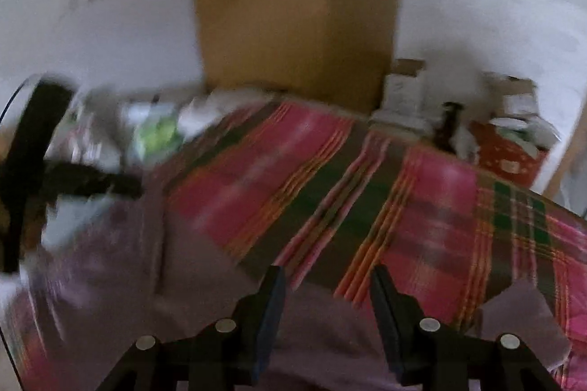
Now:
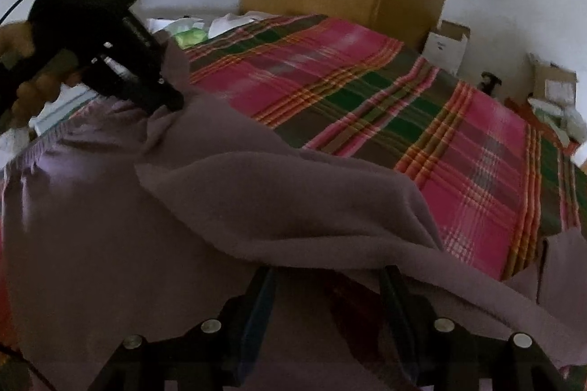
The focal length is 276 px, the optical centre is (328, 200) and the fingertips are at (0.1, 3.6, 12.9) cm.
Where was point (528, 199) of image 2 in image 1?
[476, 261]
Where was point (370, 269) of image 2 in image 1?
[330, 378]
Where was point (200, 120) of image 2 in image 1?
[186, 263]
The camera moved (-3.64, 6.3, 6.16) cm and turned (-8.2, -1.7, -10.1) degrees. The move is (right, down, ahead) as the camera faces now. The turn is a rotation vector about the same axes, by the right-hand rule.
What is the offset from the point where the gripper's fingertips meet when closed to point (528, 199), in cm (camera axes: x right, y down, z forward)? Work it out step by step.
Same point in image 1: (476, 261)
Lens distortion: too large to triangulate
Depth by eye ≈ 23.8 cm
Right of the camera ≈ 21.3 cm
Down from the camera ≈ -0.1 cm
From the fingertips = (right, down, depth) − fingertips = (21.3, -0.1, 23.8) − (0.1, 3.6, 12.9) = (21.2, -3.7, 10.9) cm
Would the fingertips close on that exact spot? no
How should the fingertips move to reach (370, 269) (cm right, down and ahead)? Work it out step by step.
Same point in image 1: (330, 378)
Lens distortion: too large to triangulate
Depth by eye ≈ 12.8 cm
Right of the camera = (x − centre x) × depth ÷ focal length = (370 − 328) × 12.8 ÷ 276 = 1.9 cm
Down from the camera = (y − centre y) × depth ÷ focal length = (269 − 200) × 12.8 ÷ 276 = 3.2 cm
From the fingertips = (right, down, depth) − fingertips = (1.9, 3.2, 12.8) − (0.1, 3.6, 12.9) = (1.8, -0.4, -0.1) cm
Would the fingertips close on that exact spot? yes
